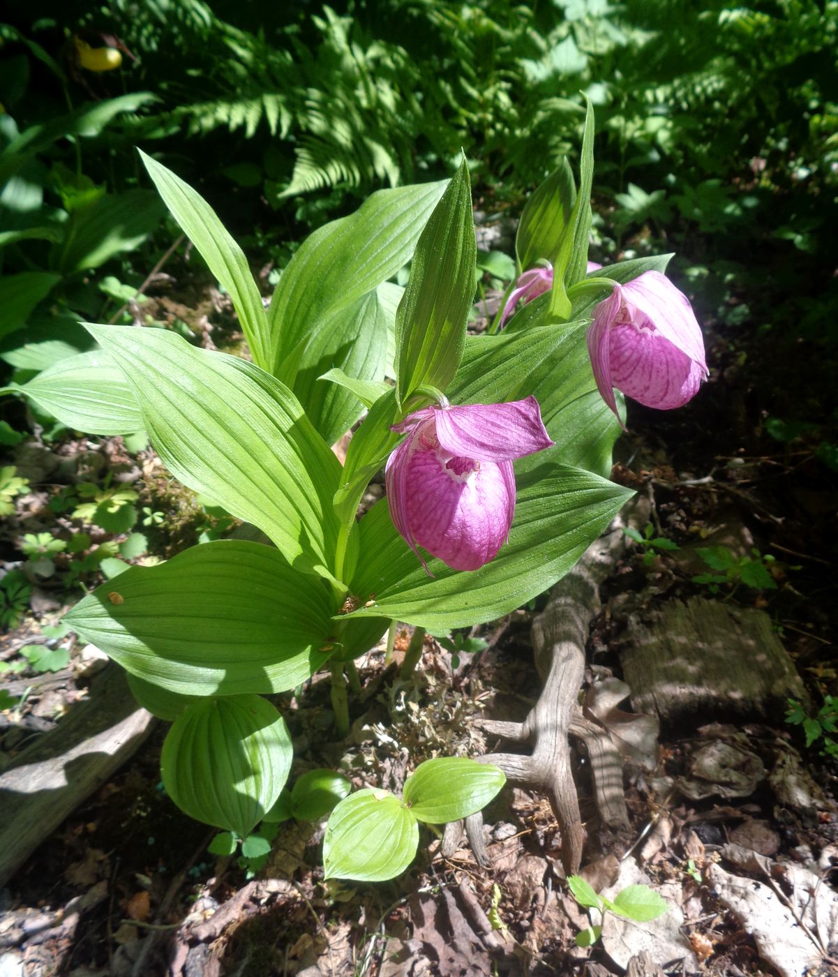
The span of the pink lady's slipper orchid located at (460, 476) from edge to edge is 6.9 cm.
Physically, the pair of small green leaves located at (395, 821) is about 9.5 cm in length.
Measured across, the broad ribbed leaf located at (503, 578) comes to 7.7 cm.
The z-distance from the camera to the pink lady's slipper orchid located at (460, 476) is 26.8 cm.
distance from the pink lady's slipper orchid located at (460, 476) to the pair of small green leaves located at (395, 821) is roughly 19.0 cm
